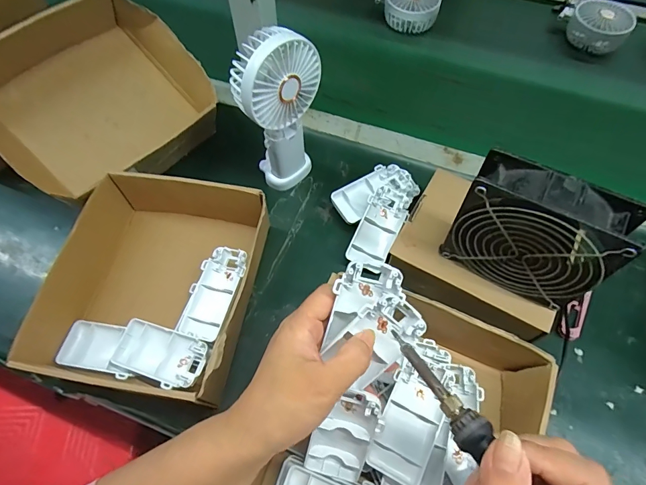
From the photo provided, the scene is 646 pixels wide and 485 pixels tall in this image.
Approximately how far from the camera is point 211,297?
39.7 centimetres

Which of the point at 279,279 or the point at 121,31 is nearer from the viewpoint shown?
the point at 279,279

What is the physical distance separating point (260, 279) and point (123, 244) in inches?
6.47

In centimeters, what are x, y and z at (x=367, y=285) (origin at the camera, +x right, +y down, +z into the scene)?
(3.4, 3.3, 29.3)

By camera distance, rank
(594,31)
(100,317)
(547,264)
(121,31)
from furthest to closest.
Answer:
(594,31), (121,31), (100,317), (547,264)

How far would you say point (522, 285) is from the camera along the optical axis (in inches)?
13.86

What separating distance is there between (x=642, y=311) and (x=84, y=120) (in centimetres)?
69.8

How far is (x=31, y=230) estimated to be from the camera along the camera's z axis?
472 mm

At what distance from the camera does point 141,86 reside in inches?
20.44

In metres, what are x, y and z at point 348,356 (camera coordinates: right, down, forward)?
(0.017, 0.075, 0.254)

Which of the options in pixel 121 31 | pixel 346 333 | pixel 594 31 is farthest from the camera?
pixel 594 31

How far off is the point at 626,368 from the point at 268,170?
1.463 feet

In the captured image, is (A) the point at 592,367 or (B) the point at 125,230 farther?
(B) the point at 125,230

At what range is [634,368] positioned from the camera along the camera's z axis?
38.7 cm

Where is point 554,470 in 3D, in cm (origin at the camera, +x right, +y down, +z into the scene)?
(11.8, 11.6, 19.5)

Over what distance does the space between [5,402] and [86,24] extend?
0.615 metres

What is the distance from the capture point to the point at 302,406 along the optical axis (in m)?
0.244

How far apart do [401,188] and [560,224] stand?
208 millimetres

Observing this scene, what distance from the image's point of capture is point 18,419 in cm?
62.4

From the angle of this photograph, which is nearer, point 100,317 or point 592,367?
point 592,367

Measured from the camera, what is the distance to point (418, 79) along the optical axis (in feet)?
2.045

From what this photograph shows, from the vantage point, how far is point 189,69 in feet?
1.600

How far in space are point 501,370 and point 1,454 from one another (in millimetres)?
740
